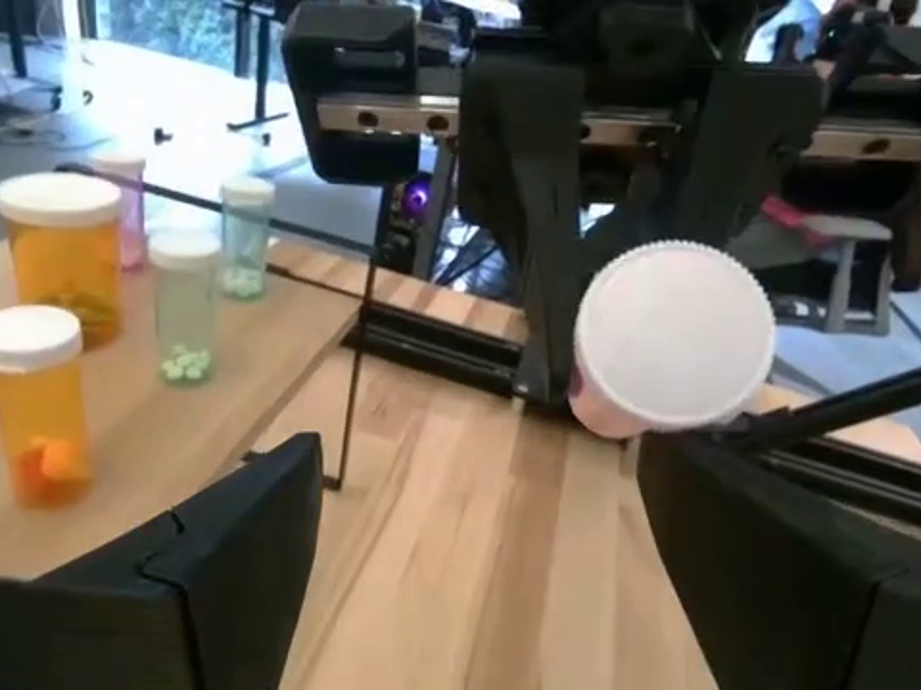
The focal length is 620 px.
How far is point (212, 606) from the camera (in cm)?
6.4
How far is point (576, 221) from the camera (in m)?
0.154
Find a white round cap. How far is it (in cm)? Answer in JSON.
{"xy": [676, 322], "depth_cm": 9.5}
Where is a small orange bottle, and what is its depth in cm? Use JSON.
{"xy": [27, 336], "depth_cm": 17.2}
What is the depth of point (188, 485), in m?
0.218
